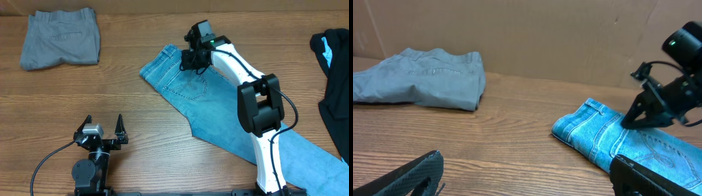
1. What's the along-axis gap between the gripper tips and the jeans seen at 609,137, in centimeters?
~20.8 cm
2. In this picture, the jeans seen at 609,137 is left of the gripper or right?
Right
